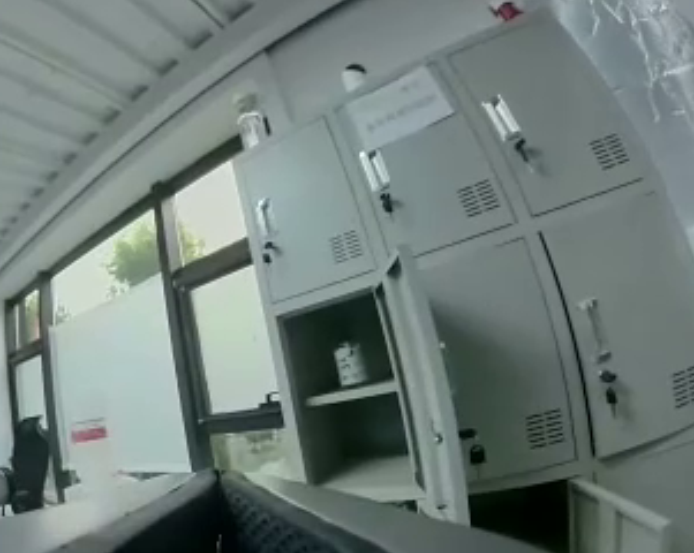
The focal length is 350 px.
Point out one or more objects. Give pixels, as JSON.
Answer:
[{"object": "open door", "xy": [427, 395]}]

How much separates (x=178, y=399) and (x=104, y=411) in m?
0.47

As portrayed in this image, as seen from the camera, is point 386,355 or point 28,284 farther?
point 28,284

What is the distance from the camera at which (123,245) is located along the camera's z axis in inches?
83.74

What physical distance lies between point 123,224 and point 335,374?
79.71 inches

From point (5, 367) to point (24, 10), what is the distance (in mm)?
3381

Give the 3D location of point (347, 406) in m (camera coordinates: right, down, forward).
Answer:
(0.014, 0.425, 1.130)

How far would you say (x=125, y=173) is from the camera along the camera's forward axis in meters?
1.78

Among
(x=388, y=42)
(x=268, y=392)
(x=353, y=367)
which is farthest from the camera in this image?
(x=268, y=392)

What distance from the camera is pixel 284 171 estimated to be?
0.88m

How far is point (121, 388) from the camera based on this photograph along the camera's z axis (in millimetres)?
1904

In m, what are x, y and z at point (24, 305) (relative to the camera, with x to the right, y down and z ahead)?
(-3.221, 0.242, 2.525)

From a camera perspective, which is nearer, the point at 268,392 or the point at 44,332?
the point at 268,392

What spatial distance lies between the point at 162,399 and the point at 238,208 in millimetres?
1221

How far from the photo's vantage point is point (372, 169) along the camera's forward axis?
806 mm

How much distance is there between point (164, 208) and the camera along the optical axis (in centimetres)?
191.8

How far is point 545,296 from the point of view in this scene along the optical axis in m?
0.66

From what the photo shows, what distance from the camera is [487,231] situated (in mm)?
712
